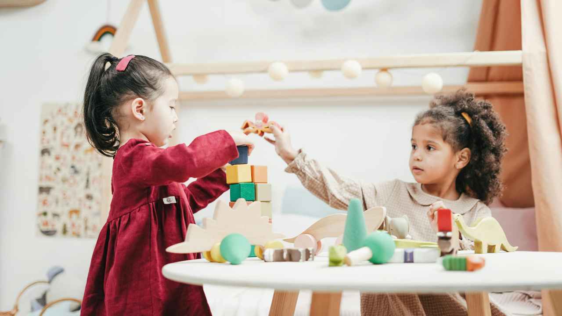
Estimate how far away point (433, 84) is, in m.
1.611
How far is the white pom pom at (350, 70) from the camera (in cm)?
153.1
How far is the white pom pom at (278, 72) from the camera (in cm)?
158.1
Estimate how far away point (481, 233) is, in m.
0.867
